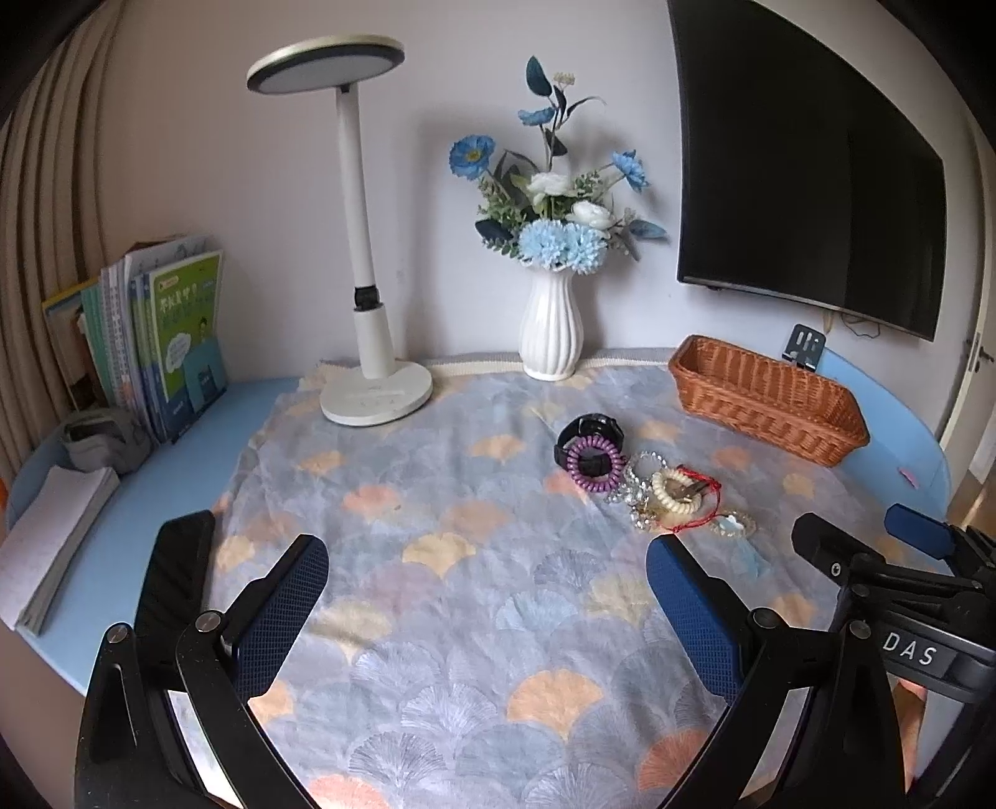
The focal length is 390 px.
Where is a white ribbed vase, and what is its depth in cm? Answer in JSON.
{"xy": [551, 332], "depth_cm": 49.0}
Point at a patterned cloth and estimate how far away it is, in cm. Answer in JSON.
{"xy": [489, 650], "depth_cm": 22.3}
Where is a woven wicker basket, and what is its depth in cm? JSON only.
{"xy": [776, 414], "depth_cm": 35.1}
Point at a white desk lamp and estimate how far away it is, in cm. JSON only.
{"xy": [385, 389], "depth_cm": 50.3}
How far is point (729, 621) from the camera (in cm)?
6.3
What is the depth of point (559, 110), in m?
0.335
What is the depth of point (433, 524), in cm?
32.2
